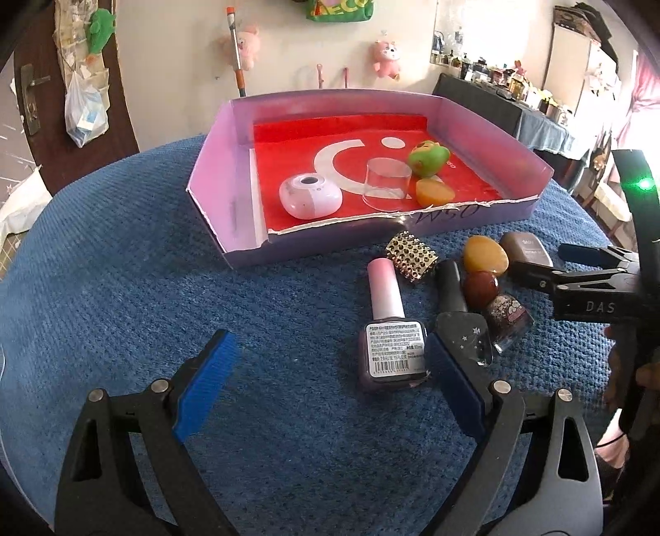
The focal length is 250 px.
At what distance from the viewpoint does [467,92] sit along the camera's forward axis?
100.3 centimetres

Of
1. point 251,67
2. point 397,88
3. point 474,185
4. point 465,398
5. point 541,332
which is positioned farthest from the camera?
point 397,88

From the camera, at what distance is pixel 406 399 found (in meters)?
0.11

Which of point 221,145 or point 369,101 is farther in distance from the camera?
point 369,101

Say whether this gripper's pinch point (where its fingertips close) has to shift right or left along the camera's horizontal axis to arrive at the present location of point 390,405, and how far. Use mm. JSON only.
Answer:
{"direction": "right", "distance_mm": 32}

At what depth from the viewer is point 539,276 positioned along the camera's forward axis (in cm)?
12.8

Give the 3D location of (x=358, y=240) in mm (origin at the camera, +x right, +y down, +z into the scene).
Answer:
(20, -15, 164)

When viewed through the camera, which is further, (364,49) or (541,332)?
(364,49)

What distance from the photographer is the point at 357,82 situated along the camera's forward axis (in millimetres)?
1128

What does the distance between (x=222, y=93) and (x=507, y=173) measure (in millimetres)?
1308

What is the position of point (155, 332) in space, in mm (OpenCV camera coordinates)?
(-109, 44, 130)

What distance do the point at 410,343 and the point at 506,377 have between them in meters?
0.07

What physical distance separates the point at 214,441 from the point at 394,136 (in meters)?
0.37

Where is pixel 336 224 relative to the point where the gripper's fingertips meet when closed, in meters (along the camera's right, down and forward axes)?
(0.005, -0.056, 0.008)

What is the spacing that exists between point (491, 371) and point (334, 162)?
244mm

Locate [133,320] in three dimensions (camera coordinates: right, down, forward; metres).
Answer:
(-0.132, 0.039, 0.133)

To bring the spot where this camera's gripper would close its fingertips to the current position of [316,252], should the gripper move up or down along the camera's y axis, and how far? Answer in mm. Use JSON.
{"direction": "up", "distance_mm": 42}

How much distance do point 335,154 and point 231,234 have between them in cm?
16.4

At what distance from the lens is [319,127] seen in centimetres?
29.3

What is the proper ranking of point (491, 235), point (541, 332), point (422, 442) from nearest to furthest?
point (422, 442) → point (541, 332) → point (491, 235)

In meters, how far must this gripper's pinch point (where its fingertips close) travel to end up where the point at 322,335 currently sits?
0.009

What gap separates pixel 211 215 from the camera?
138 millimetres

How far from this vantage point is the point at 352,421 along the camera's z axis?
10.6 centimetres

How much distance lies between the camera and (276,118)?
0.28 m

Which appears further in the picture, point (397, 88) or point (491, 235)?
point (397, 88)

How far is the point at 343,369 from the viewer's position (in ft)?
0.41

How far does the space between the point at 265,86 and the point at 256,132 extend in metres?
1.07
